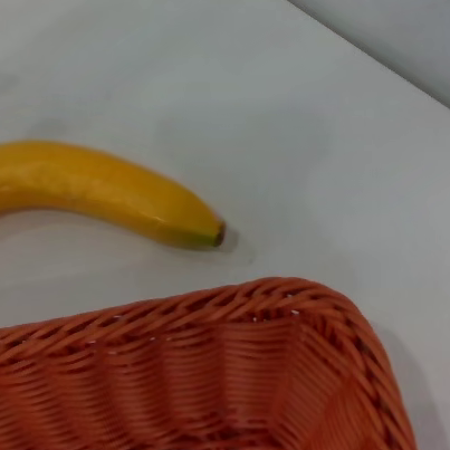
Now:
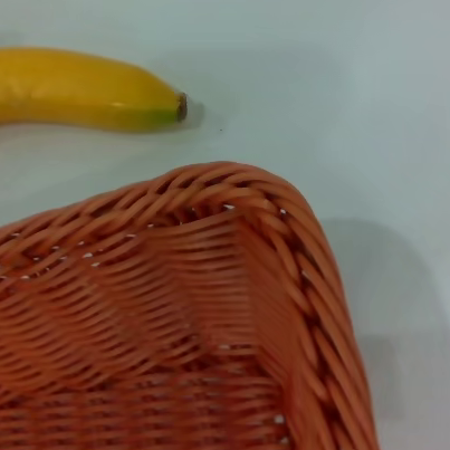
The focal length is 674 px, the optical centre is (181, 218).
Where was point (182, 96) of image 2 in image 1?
[222, 225]
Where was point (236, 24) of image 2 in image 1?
[281, 164]
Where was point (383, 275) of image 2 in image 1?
hidden
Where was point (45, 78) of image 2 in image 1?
[102, 182]
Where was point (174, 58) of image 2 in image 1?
[219, 183]
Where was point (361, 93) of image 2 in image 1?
[384, 256]
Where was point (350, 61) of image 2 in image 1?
[378, 224]
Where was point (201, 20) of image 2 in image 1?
[250, 153]
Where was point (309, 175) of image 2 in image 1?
hidden
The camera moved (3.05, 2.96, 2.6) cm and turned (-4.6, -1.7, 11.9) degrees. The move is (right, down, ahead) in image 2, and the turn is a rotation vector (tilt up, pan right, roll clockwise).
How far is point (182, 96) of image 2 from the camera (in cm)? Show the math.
Same point in image 1: (222, 225)
Lens distortion: small
Corrected for the turn = (222, 225) rotated by (4.6, 1.7, -11.9) degrees = (237, 160)
Shift in y = 160 - 96 = 64 px
Pixels from centre = 160 - 218 = -58 px
Depth = (focal length · move down - pixels from centre · move ahead) / shift = (674 · 2.96 - (-58) · 2.6) / 64 = (1995.04 - (-150.8)) / 64 = 2145.84 / 64 = 33.5 cm
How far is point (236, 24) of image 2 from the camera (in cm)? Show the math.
Same point in image 1: (281, 164)
Lens distortion: small
Corrected for the turn = (281, 164) rotated by (4.6, 1.7, -11.9) degrees = (283, 87)
Shift in y = 87 - 24 = 63 px
Pixels from centre = 87 - 218 = -131 px
Depth = (focal length · move down - pixels from centre · move ahead) / shift = (674 · 2.96 - (-131) · 2.6) / 63 = (1995.04 - (-340.6)) / 63 = 2335.64 / 63 = 37.1 cm
